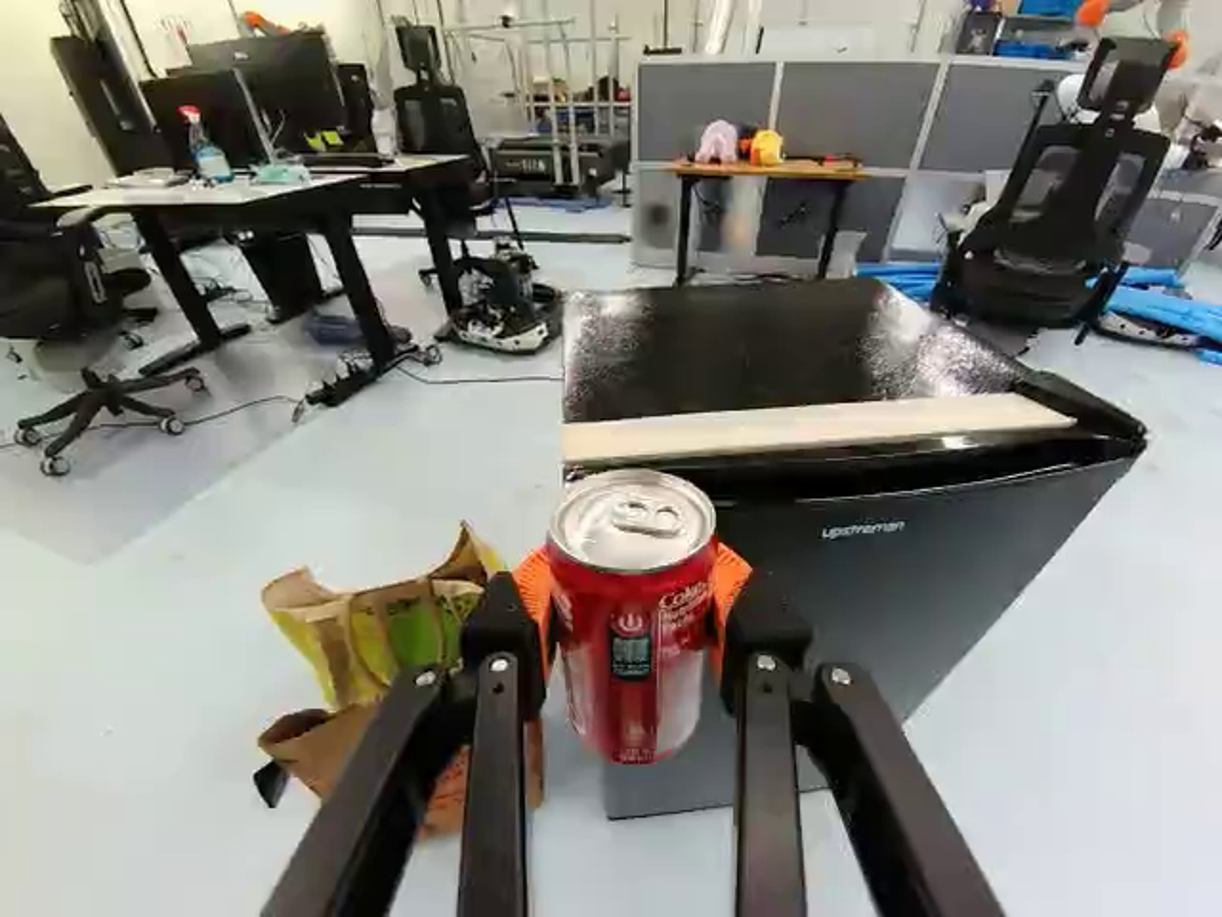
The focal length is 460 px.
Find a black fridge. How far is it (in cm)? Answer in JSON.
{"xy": [902, 545], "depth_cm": 39.7}
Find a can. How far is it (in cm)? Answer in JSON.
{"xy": [631, 535], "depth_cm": 15.2}
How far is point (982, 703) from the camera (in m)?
0.972
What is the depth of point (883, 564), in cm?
41.2
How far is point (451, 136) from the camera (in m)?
2.296
